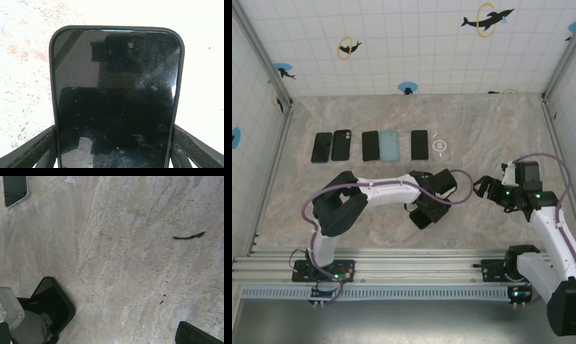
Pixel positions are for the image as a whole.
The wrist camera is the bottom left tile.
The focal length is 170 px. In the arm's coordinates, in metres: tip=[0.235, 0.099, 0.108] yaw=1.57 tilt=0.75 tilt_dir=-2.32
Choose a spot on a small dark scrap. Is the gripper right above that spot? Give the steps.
Small dark scrap: pixel (198, 235)
Where the gripper would land: (147, 304)
Error right in the picture ~ 0.046 m
Error up in the picture ~ 0.066 m
Picture right, in the arm's axes = (cos(yaw), sin(yaw)) = (cos(1.57), sin(1.57)) = (0.001, 1.000)
Picture up, in the arm's axes = (-sin(yaw), cos(yaw)) = (-1.000, 0.001)
Move = error right * picture right + error up * picture up = 0.046 * (0.001, 1.000) + 0.066 * (-1.000, 0.001) = (-0.066, 0.046) m
New position = tip + move = (0.235, 0.099) + (-0.066, 0.046) = (0.169, 0.145) m
Distance to move = sqrt((-0.066)**2 + 0.046**2) = 0.080 m
Lined up (within 0.02 m)? 0.080 >= 0.02, so no
